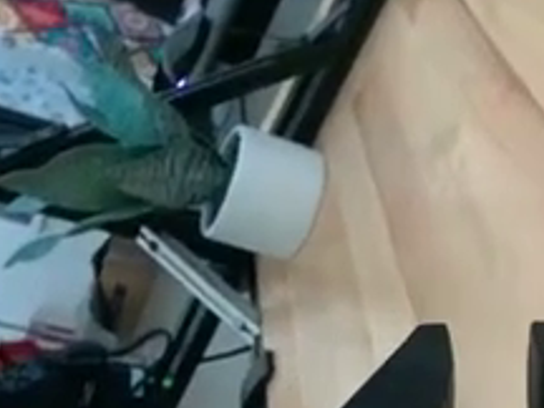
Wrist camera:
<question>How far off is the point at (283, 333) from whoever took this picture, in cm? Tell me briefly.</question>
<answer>Maybe 66.1 cm.</answer>
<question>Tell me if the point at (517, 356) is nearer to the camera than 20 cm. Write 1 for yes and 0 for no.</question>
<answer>0</answer>
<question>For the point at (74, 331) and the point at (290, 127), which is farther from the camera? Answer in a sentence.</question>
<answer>The point at (74, 331), it's more distant.</answer>
